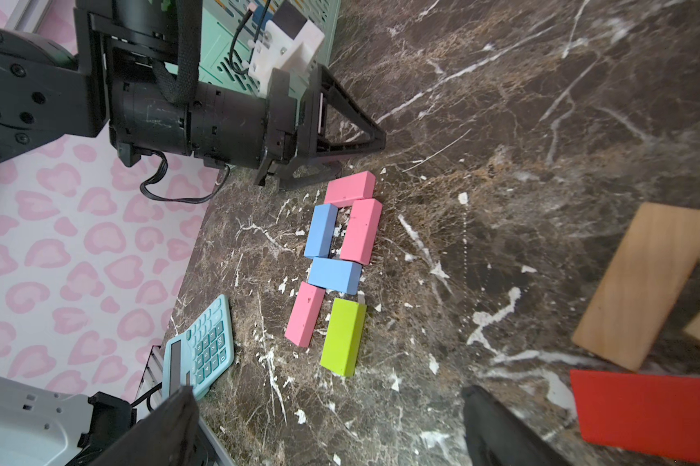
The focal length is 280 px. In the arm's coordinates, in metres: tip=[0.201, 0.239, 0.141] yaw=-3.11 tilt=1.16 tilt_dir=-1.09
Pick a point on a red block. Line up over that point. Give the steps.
Red block: pixel (637, 400)
Spot straight below the gripper: (474, 406)
Gap right in the picture: about 0.076 m
Gap up in the picture: about 0.002 m
Picture right, in the arm's axes = (cos(yaw), sin(yaw)) = (cos(-3.11), sin(-3.11)) = (-1.000, -0.032)
Picture up, in the arm's axes = (-sin(yaw), cos(yaw)) = (0.032, -1.000)
Move = gap right * picture right + gap up * picture up = 0.076 * (-1.000, -0.032) + 0.002 * (0.032, -1.000) = (-0.076, -0.004) m
Target = tip + move = (0.201, 0.239) + (-0.076, -0.004) = (0.125, 0.235) m
Length of the move = sqrt((-0.076)^2 + (-0.004)^2) = 0.076 m
Lined up before the move (within 0.02 m)? 0.076 >= 0.02, so no
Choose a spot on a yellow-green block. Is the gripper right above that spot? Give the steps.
Yellow-green block: pixel (345, 327)
Spot straight below the gripper: (474, 406)
Gap right in the picture: about -0.090 m
Gap up in the picture: about 0.058 m
Picture right, in the arm's axes = (cos(yaw), sin(yaw)) = (cos(-3.11), sin(-3.11)) = (-1.000, -0.032)
Picture up, in the arm's axes = (-sin(yaw), cos(yaw)) = (0.032, -1.000)
Move = gap right * picture right + gap up * picture up = -0.090 * (-1.000, -0.032) + 0.058 * (0.032, -1.000) = (0.092, -0.055) m
Target = tip + move = (0.201, 0.239) + (0.092, -0.055) = (0.293, 0.184) m
Length of the move = sqrt(0.092^2 + (-0.055)^2) = 0.107 m
Lined up (within 0.02 m)? 0.107 >= 0.02, so no
